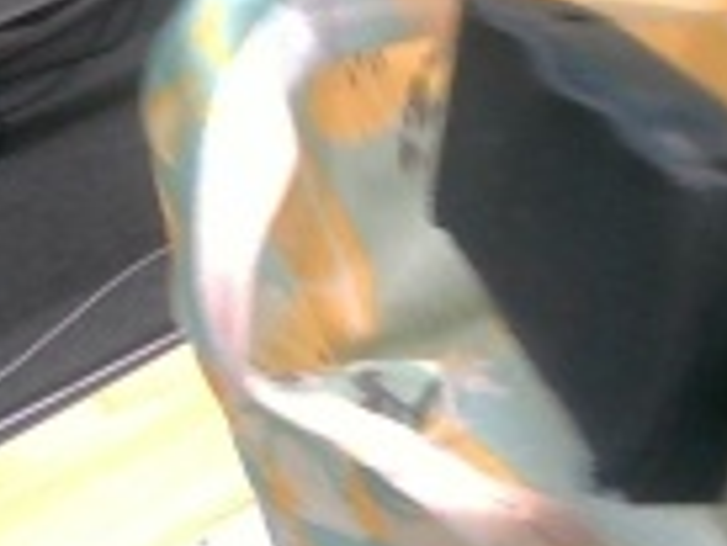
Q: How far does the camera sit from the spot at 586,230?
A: 9.2 centimetres
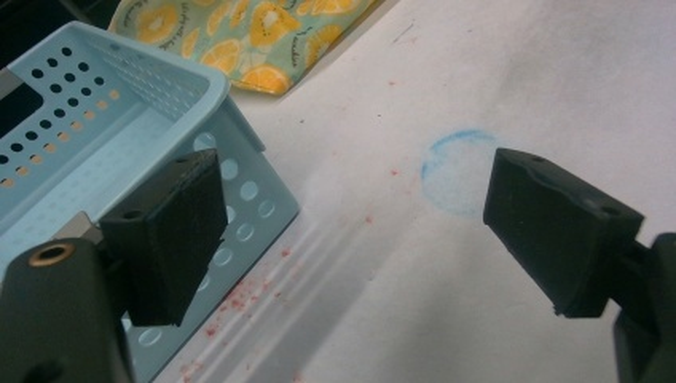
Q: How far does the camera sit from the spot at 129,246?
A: 6.7 centimetres
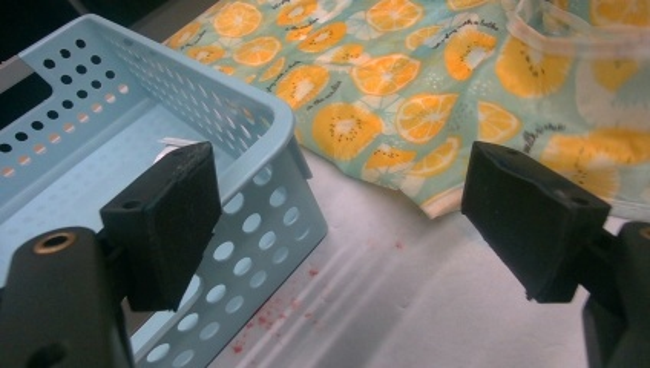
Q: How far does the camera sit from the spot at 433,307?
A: 14.4 centimetres
